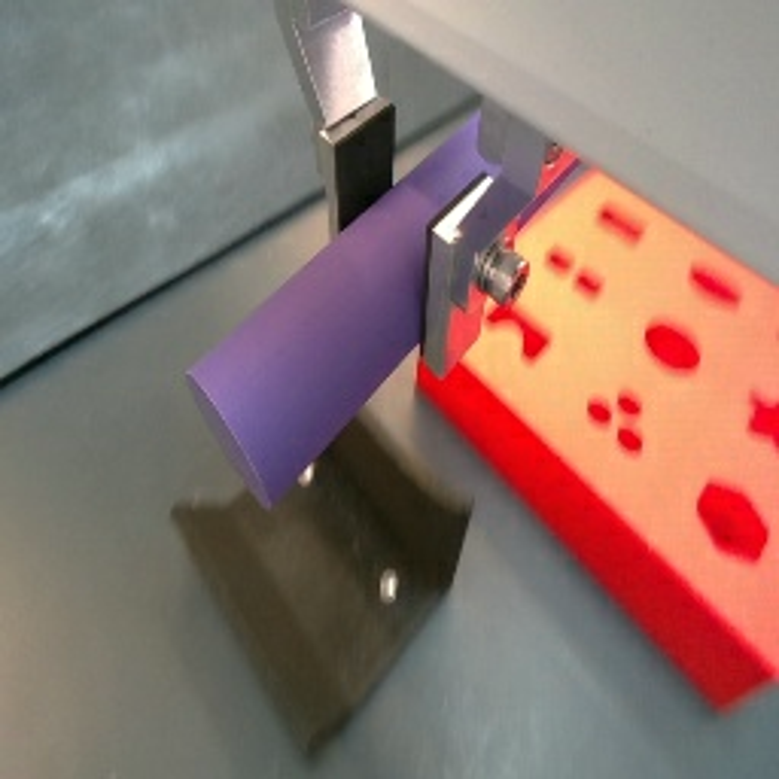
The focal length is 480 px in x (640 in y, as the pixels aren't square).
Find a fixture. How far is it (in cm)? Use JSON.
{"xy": [317, 597], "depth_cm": 26.6}
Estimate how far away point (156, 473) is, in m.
0.309
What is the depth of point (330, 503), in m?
0.295
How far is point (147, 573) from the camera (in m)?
0.276
